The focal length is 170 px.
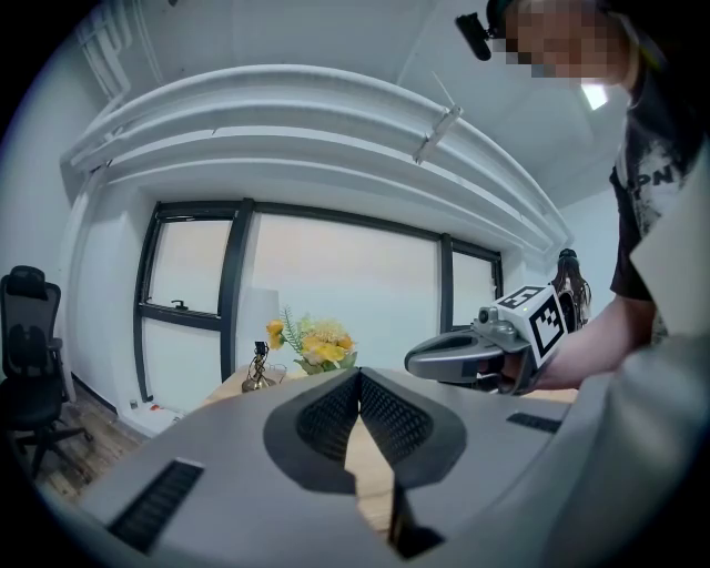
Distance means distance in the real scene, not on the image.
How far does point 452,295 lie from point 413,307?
38.2cm

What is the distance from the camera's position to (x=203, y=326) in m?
0.889

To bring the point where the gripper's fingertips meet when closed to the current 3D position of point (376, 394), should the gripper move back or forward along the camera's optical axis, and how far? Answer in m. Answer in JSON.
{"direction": "back", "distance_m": 0.024}

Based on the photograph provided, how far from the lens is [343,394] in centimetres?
8.7

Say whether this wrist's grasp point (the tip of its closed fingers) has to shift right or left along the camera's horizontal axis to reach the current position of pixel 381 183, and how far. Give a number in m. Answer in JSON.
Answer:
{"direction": "right", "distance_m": 0.156}

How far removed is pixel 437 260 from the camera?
1.414 metres

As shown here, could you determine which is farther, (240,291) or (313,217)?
(313,217)

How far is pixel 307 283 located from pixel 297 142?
3.017 feet

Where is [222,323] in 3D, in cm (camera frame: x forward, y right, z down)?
(90.6, -87.0, 25.4)

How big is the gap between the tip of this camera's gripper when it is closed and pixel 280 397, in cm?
6.1

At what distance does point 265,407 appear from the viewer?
58 mm

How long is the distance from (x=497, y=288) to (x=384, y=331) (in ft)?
4.761

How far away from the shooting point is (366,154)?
90.5cm

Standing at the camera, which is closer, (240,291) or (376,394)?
(376,394)

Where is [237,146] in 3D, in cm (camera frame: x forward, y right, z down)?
(76.4, -76.5, -89.3)

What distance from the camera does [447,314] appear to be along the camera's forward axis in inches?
51.77

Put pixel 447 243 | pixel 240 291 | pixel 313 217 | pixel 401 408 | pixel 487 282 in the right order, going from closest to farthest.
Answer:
pixel 401 408 → pixel 240 291 → pixel 313 217 → pixel 447 243 → pixel 487 282

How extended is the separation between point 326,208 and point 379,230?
451 mm

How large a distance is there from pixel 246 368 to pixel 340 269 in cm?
84.3

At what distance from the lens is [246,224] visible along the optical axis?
1.022m

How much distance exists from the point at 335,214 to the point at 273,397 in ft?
4.156

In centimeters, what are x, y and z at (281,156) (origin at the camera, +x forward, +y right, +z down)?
(86.0, -47.6, -81.2)

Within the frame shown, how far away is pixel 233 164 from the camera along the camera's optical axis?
2.616 feet

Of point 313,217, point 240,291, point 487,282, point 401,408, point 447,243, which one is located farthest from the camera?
point 487,282

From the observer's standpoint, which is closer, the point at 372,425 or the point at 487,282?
the point at 372,425

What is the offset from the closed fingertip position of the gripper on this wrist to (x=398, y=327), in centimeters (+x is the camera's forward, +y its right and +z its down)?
(114.7, 32.3, 28.4)

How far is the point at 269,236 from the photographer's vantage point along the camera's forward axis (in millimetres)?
1107
